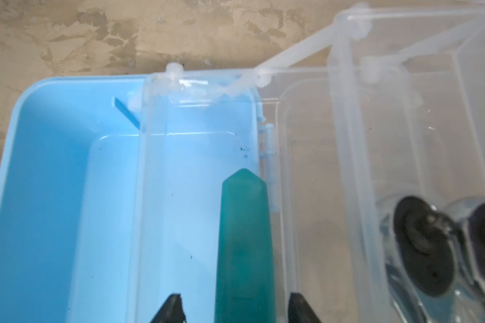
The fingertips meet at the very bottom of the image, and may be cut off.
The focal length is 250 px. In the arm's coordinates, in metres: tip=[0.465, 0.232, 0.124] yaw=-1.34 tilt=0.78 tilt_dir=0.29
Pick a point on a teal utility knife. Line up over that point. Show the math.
Teal utility knife: pixel (243, 259)
Where the gripper would land: (235, 304)
Offset right in the image ≈ 0.004 m
Offset up in the image ≈ 0.018 m
Image right, in the arm's axes = (cos(yaw), sin(yaw)) = (cos(-1.34), sin(-1.34)) = (0.229, -0.973)
Image up, in the arm's axes = (-sin(yaw), cos(yaw)) = (0.973, 0.229)
Move = offset right × image right + offset up × image up = 0.004 × (0.229, -0.973) + 0.018 × (0.973, 0.229) = (0.018, 0.000) m
Goal = tip + move = (0.465, 0.232) + (0.018, 0.000) = (0.483, 0.232) m
Distance to move = √(0.018² + 0.000²) = 0.018 m
Lined up to begin with (within 0.02 m)? 0.018 < 0.02, so yes
